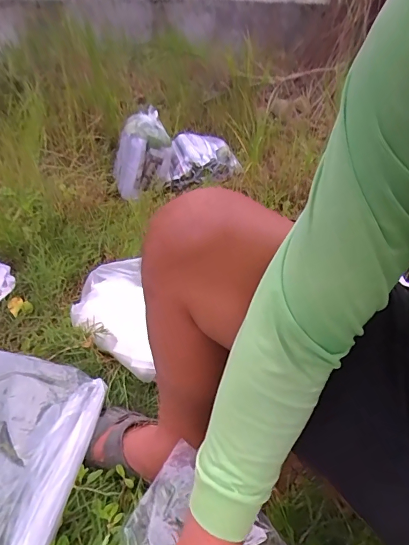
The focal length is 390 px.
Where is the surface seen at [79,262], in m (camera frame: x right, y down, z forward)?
(-0.314, -0.026, 0.971)

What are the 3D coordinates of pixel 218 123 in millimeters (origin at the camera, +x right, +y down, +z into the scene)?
(69, -721, 1873)

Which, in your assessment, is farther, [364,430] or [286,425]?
[364,430]

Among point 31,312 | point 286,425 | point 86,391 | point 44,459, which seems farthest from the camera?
point 31,312

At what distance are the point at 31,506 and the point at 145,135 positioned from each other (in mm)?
1044

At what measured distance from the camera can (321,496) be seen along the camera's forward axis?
547 millimetres

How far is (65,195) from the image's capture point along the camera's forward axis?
1175 millimetres

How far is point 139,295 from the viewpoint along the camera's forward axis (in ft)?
2.976

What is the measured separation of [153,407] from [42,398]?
0.203 metres

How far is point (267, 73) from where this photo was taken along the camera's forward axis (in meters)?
2.002

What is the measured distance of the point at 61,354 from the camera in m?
0.740

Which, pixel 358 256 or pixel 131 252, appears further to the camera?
pixel 131 252

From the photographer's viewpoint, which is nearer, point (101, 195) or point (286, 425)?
point (286, 425)

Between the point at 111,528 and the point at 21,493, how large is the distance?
0.134 metres

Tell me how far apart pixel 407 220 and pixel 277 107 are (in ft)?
6.099

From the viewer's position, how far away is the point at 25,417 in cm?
63.5

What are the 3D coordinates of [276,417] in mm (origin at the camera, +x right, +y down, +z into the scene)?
(62, 124, 331)

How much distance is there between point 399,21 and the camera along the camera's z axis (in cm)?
23.0

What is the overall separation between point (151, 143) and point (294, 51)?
1709 mm

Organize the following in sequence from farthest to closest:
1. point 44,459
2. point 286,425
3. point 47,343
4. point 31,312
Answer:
point 31,312, point 47,343, point 44,459, point 286,425

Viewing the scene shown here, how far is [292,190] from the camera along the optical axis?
1348mm

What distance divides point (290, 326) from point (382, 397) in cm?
14.4

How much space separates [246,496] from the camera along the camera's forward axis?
33.9cm
